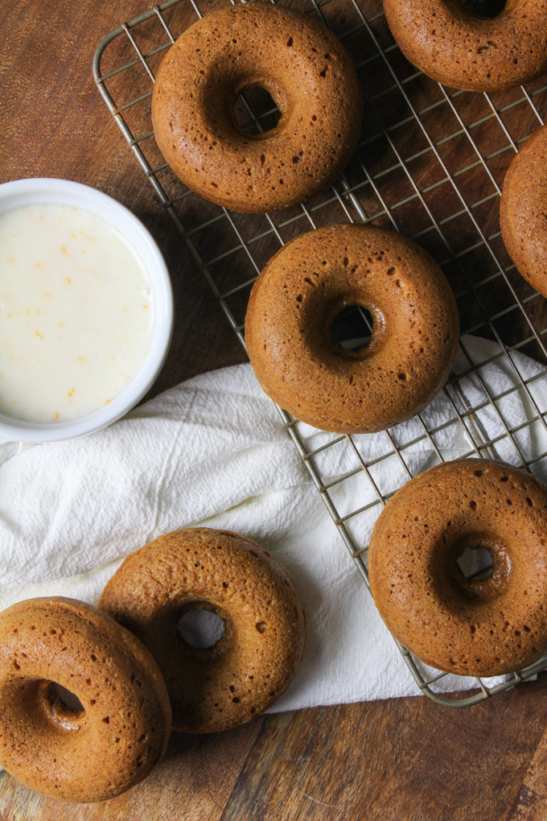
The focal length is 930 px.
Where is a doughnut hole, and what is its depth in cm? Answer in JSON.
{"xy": [473, 569], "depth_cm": 37.4}
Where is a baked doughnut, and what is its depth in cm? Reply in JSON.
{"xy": [322, 299], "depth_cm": 35.1}
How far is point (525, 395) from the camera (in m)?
0.379
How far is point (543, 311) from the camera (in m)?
0.387
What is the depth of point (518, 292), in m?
0.385
